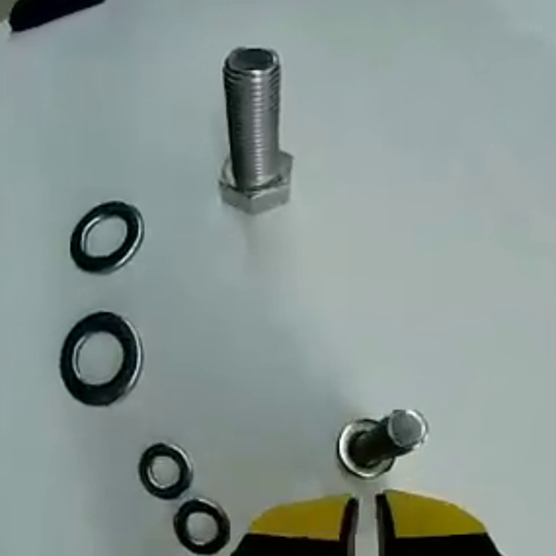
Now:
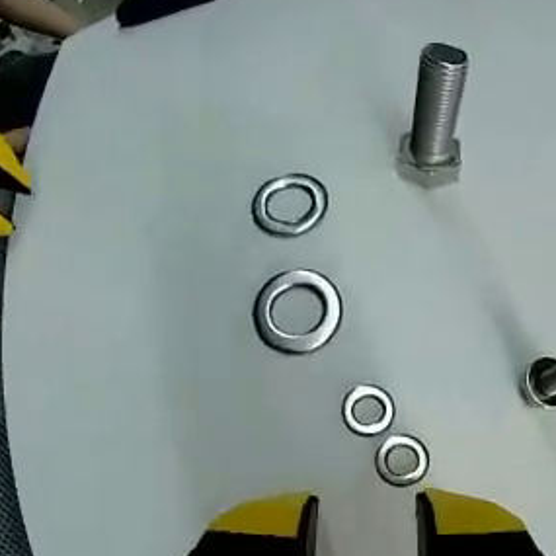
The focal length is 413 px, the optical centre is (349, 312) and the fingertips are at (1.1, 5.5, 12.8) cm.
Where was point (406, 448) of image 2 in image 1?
[203, 512]
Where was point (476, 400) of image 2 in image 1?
[289, 453]
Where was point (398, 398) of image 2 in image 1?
[195, 457]
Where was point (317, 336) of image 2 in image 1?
[116, 386]
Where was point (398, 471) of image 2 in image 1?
[197, 536]
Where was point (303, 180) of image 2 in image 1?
[123, 209]
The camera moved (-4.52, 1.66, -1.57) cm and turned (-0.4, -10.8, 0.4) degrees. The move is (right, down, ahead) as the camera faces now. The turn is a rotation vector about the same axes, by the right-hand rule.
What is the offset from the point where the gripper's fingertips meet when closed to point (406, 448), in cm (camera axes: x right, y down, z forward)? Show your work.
Same point in image 1: (203, 512)
Lens distortion: too large to triangulate
Depth by eye ≈ 14.3 cm
Right of the camera ≈ 2.1 cm
Down from the camera ≈ 4.9 cm
From the fingertips = (right, down, depth) − fingertips = (2.1, 4.9, 14.3) − (1.1, 5.5, 12.8) = (1.0, -0.6, 1.5) cm
Between the fingers? no
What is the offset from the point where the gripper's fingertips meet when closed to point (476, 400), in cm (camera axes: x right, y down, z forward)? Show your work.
Same point in image 1: (289, 453)
Lens distortion: too large to triangulate
Depth by eye ≈ 14.8 cm
Right of the camera ≈ 4.8 cm
Down from the camera ≈ 3.3 cm
From the fingertips = (right, down, depth) − fingertips = (4.8, 3.3, 14.8) − (1.1, 5.5, 12.8) = (3.7, -2.2, 2.0) cm
Between the fingers? no
